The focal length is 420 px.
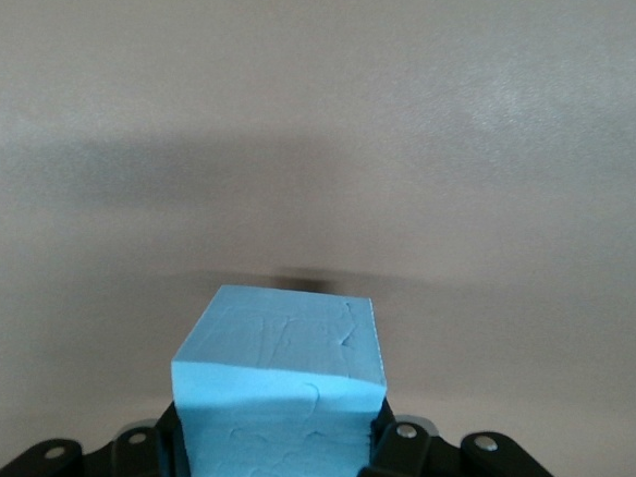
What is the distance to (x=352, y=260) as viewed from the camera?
0.662 feet

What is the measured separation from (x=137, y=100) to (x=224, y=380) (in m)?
0.136

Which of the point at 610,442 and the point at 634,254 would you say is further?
the point at 610,442

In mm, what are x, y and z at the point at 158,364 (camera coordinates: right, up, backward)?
(-82, -64, -214)

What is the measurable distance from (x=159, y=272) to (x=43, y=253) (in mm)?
59

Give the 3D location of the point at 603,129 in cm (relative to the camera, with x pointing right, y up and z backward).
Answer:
(12.5, 4.8, -18.5)

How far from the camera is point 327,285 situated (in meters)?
0.205

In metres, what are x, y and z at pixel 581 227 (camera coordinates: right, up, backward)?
(0.122, 0.005, -0.195)

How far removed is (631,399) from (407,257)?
0.453 feet

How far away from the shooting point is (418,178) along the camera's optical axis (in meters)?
0.192

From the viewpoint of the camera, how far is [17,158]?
0.637ft

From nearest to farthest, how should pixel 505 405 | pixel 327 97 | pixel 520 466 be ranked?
pixel 520 466
pixel 327 97
pixel 505 405

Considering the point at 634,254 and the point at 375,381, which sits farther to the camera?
the point at 634,254

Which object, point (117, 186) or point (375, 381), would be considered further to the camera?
point (117, 186)

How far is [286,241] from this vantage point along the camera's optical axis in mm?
200

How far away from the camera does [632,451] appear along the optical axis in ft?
0.728

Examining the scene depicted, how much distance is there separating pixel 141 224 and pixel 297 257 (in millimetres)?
77

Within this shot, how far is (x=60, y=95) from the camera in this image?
0.187 meters

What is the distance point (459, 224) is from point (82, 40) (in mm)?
188

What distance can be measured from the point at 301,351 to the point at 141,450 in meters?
0.049

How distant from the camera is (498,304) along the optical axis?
0.205m

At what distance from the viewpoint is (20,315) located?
20.9cm

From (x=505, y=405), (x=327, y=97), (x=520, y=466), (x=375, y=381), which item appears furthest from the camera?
(x=505, y=405)
